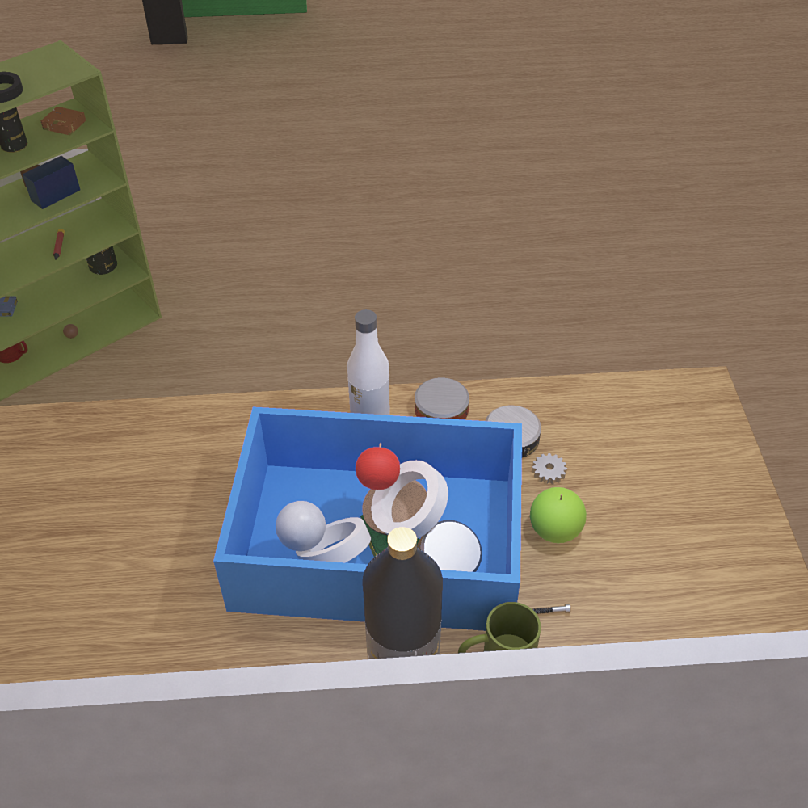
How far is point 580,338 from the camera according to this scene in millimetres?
3010

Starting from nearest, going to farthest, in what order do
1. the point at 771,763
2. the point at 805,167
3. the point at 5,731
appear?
the point at 5,731 → the point at 771,763 → the point at 805,167

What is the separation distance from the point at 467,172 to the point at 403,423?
7.694 feet

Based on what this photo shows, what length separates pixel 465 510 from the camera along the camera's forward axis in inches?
57.12

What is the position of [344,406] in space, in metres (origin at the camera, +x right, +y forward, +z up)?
(-0.094, 1.593, -0.003)

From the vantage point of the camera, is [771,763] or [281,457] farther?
[281,457]

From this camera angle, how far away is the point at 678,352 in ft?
9.737

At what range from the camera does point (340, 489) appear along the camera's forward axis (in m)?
1.478

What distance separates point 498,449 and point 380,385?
193 millimetres

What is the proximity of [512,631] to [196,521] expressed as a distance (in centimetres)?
47.5

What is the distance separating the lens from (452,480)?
58.57 inches

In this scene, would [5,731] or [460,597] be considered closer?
[5,731]

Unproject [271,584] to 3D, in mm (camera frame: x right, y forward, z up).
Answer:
(-169, 1285, -230)

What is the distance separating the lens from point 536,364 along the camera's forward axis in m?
2.938

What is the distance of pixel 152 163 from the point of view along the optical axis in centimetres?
363.5

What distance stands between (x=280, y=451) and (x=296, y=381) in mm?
1429

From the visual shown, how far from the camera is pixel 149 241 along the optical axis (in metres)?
3.332
